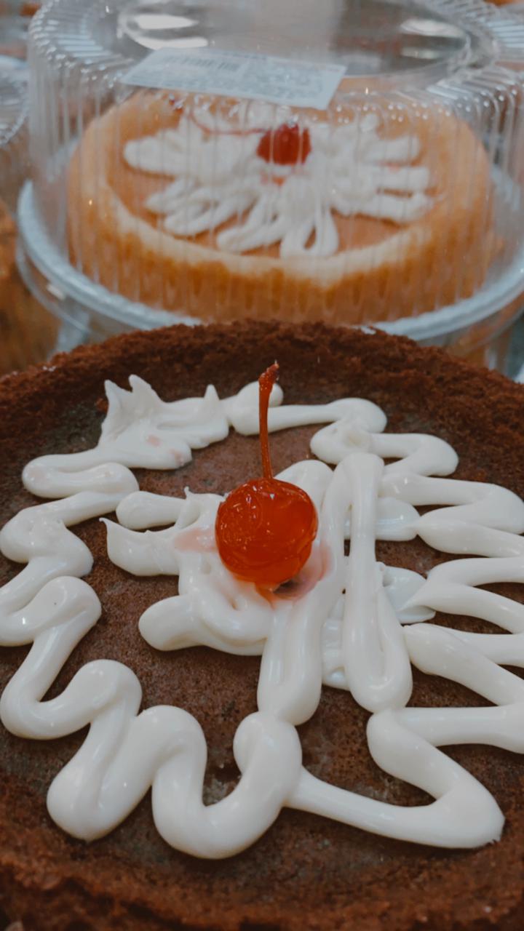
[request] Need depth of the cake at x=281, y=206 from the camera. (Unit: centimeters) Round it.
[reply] 68 centimeters
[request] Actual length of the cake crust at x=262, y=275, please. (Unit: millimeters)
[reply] 201 millimeters
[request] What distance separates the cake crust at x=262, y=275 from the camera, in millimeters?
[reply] 673 millimeters
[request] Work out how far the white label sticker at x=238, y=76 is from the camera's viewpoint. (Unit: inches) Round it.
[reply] 27 inches
